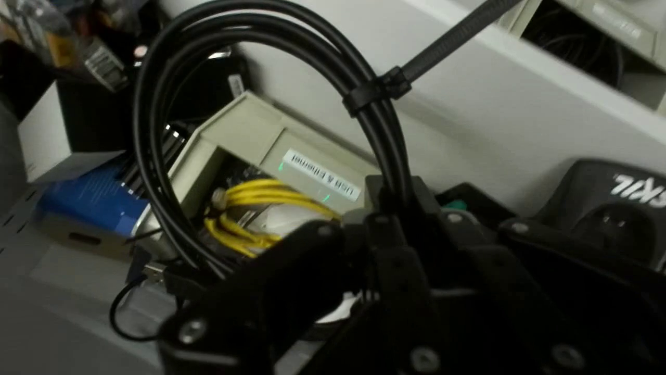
For this image, is the camera closer to the beige plastic bin at pixel (x=250, y=125) or not, when compared with the spot at (x=313, y=59)?
(A) Yes (B) No
Answer: (B) No
What is the true 3D distance from the beige plastic bin at pixel (x=250, y=125) to the spot at (x=382, y=151)?
(A) 15.1 centimetres (B) 25.1 centimetres
Answer: (B) 25.1 centimetres
Check if the spot at (x=422, y=298) is closer to camera than the spot at (x=325, y=186).
(A) No (B) Yes
Answer: (B) Yes
Camera-to-spot at (x=382, y=151) range?
(A) 22.6 centimetres (B) 9.8 centimetres (C) 14.9 centimetres (D) 6.4 centimetres
Answer: (C) 14.9 centimetres
Distance of the spot at (x=609, y=258) from the lens?
(A) 37.2 centimetres (B) 19.9 centimetres (C) 69.4 centimetres (D) 10.7 centimetres
Answer: (D) 10.7 centimetres
From the spot at (x=325, y=186), how far is the spot at (x=609, y=258)?
(A) 17.1 centimetres (B) 28.1 centimetres
Answer: (B) 28.1 centimetres
What's the as-the-crow-flies distance from the spot at (x=422, y=298) to the spot at (x=313, y=59)?
(A) 10.6 centimetres (B) 5.0 centimetres
Answer: (A) 10.6 centimetres
